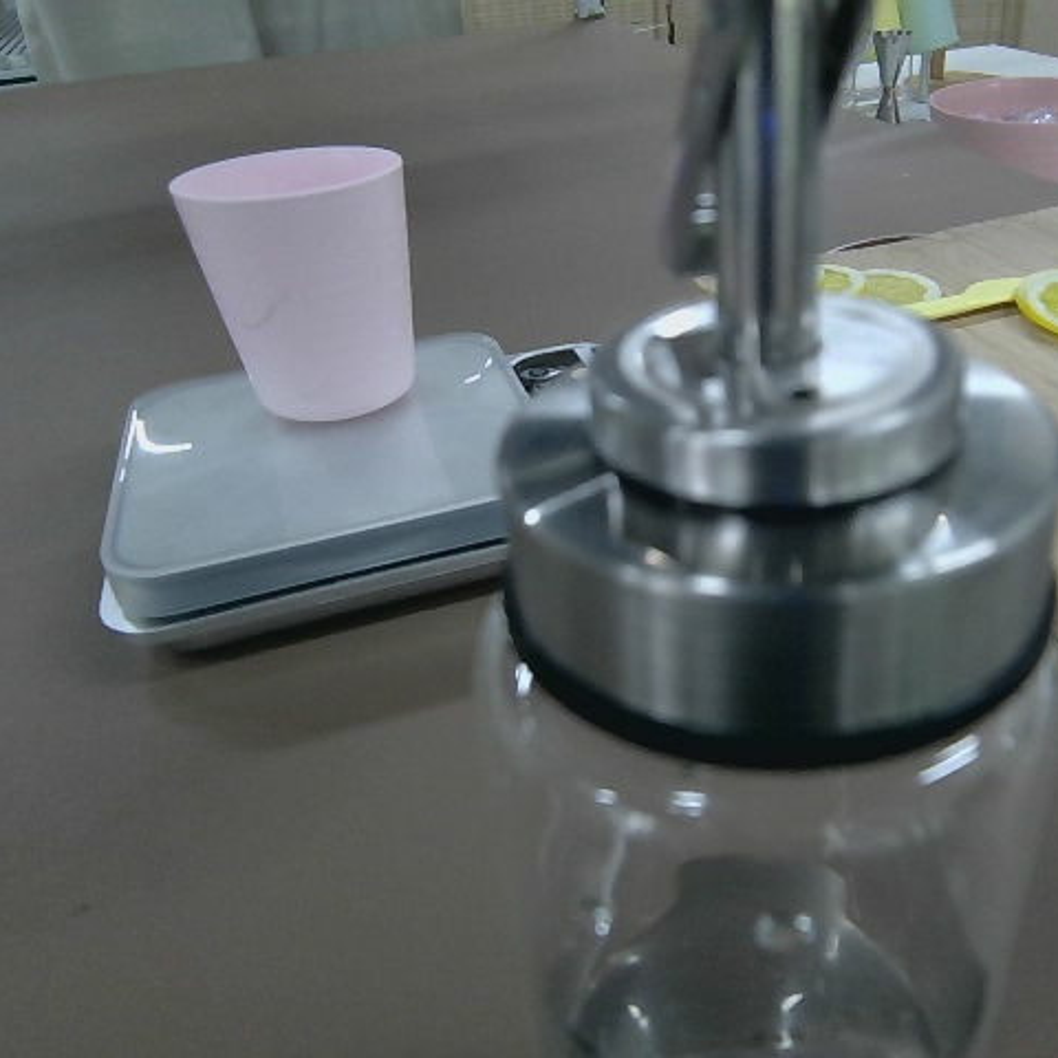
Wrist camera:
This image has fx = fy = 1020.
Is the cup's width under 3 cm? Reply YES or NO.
NO

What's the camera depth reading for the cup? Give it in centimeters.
32.2

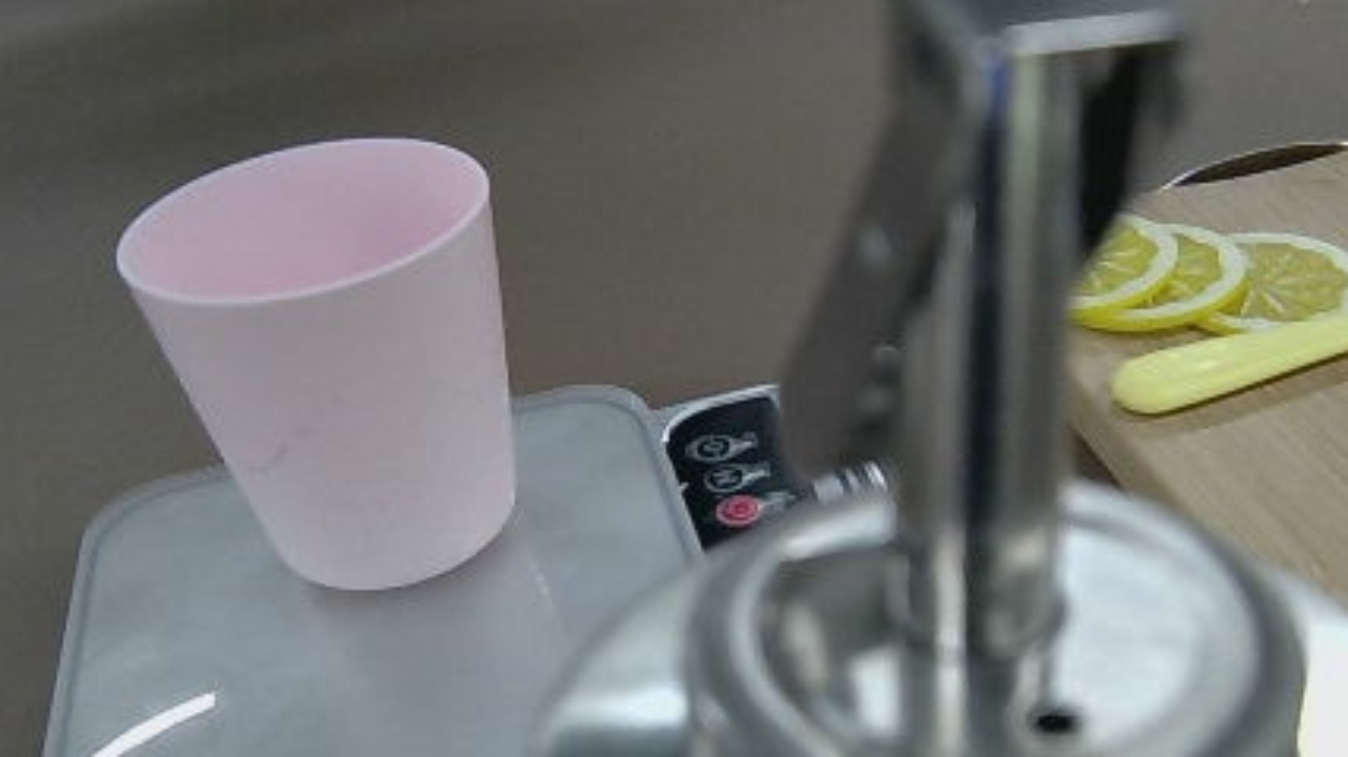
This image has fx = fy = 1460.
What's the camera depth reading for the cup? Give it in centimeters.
27.7

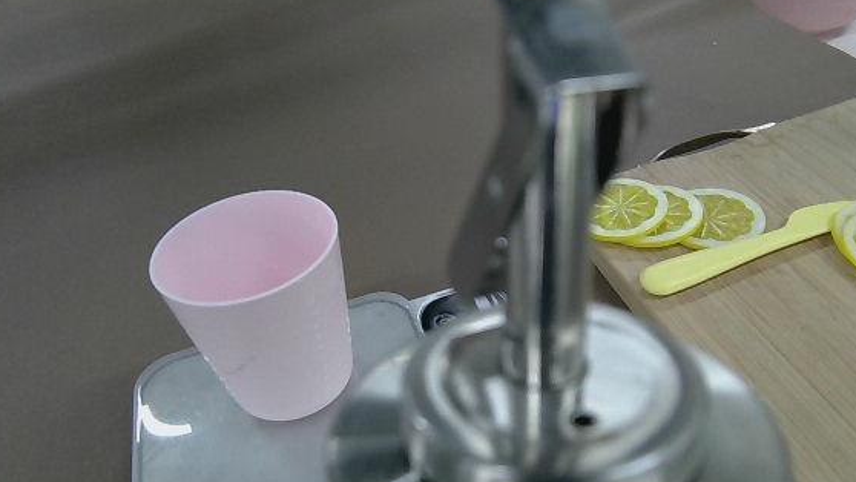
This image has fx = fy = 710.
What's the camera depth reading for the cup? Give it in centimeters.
33.0

